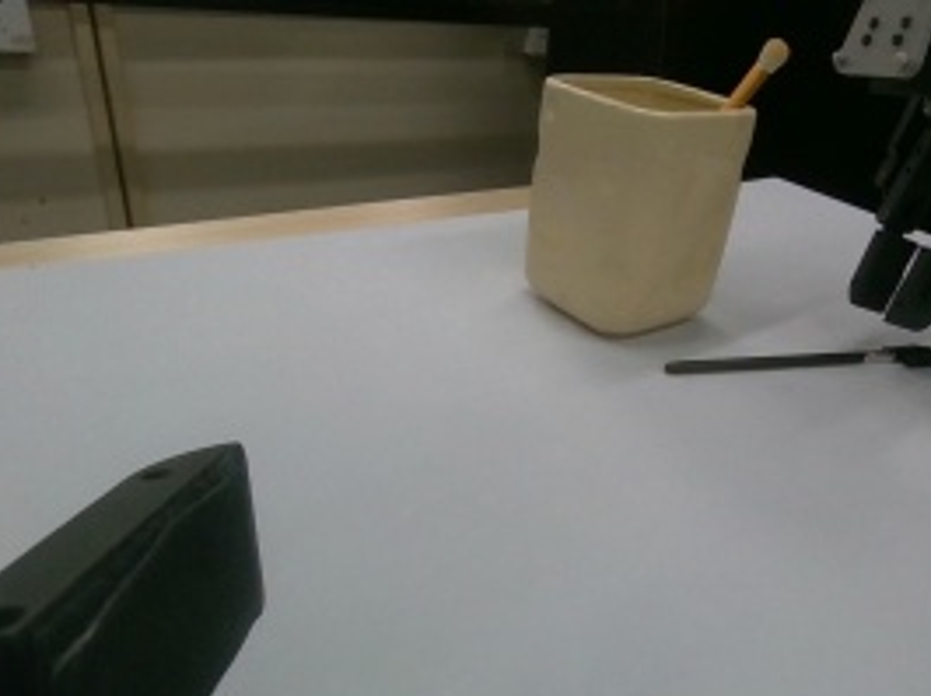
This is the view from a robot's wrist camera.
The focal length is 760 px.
Prompt: Tell me the width of the cream square cup in the real world.
(A) 9.9 cm
(B) 70.0 cm
(C) 36.4 cm
(D) 19.0 cm
Response: (A)

